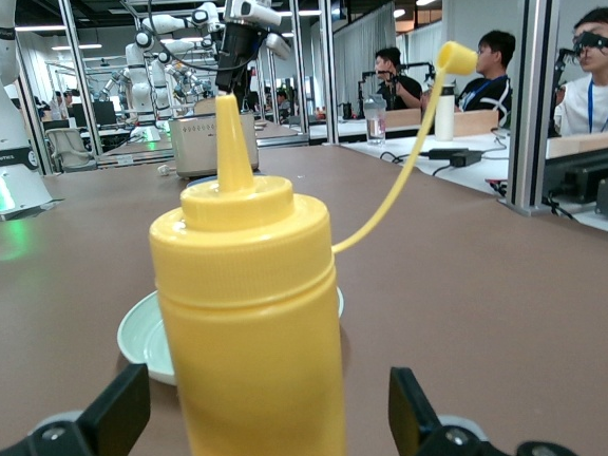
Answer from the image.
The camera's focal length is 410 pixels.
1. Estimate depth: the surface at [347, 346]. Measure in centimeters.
Depth: 34.4 centimeters.
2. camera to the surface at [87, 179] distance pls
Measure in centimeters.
About 138.5 centimeters.
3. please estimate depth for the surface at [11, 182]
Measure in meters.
The camera is 0.925 meters from the surface at [11, 182].
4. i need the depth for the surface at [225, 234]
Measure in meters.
About 0.113 meters.
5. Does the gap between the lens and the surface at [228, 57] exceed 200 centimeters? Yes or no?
No.
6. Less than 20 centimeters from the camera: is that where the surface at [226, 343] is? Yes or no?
Yes.
